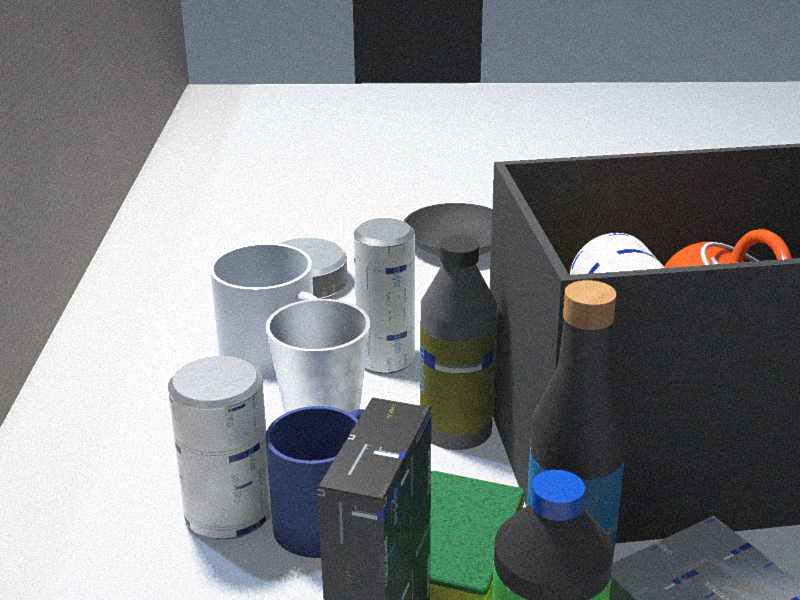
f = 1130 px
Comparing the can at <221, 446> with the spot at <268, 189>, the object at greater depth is the spot at <268, 189>.
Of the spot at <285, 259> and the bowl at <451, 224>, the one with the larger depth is the bowl at <451, 224>.
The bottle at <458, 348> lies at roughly 87 centimeters from the camera.
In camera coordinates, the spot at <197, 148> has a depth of 151 centimeters.
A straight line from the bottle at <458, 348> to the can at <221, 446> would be 20 centimeters long.
